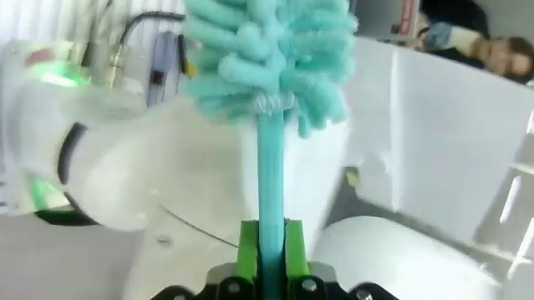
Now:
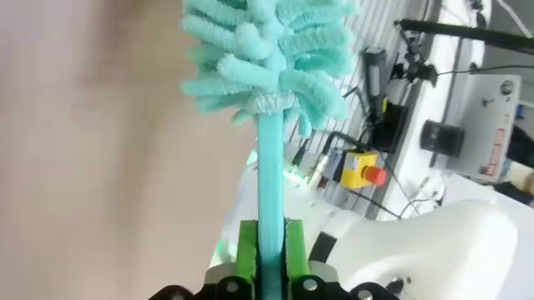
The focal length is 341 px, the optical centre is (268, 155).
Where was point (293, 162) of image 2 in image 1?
[79, 64]
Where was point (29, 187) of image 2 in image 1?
out of view
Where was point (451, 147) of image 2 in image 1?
hidden
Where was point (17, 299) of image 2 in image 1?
out of view
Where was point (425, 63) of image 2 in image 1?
out of view
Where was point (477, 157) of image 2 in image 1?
[386, 16]
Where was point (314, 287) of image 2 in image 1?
on the gripper
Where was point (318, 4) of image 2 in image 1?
moved
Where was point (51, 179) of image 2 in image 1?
out of view
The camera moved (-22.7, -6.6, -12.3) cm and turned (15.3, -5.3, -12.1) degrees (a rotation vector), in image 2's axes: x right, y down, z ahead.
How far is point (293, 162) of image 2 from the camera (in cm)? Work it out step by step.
In image 1: (79, 64)
Lens distortion: too large to triangulate
Estimated depth ≈ 54.7 cm
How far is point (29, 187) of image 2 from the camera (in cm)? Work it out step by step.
In image 1: out of view, so can't triangulate
Estimated depth ≈ 19.0 cm
